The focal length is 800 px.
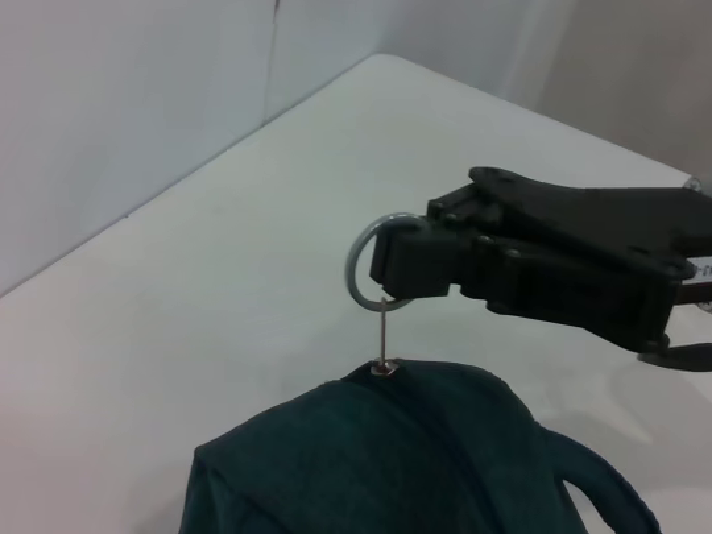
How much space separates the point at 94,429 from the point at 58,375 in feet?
0.140

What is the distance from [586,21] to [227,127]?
1008mm

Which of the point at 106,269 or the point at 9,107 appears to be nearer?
the point at 9,107

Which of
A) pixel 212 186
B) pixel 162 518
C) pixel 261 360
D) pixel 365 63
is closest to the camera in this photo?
pixel 162 518

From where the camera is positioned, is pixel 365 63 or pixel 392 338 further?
pixel 365 63

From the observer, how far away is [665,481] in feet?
1.505

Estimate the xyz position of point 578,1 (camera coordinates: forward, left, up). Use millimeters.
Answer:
(1413, -383, 459)

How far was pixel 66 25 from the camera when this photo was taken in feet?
1.347

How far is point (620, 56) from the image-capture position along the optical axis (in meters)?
1.434

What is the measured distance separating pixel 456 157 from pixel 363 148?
81 millimetres

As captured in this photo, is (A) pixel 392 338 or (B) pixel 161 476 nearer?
(B) pixel 161 476

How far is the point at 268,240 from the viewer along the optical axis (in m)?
0.555

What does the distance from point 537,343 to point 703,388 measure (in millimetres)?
105

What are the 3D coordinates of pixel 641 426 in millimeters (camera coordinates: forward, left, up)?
(487, -168, -94)

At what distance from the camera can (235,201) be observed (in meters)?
0.581

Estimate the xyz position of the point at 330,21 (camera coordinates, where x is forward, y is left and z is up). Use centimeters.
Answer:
(67.6, 2.2, 20.7)

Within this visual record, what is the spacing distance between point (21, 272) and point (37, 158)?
0.253ft

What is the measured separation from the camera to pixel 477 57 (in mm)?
1097

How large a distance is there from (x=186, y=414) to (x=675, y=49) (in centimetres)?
123.4

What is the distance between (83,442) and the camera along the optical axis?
0.406 m

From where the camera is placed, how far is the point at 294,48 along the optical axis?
25.31 inches

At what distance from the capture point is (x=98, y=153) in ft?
1.588

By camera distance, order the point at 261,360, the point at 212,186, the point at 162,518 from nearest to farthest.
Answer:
the point at 162,518, the point at 261,360, the point at 212,186
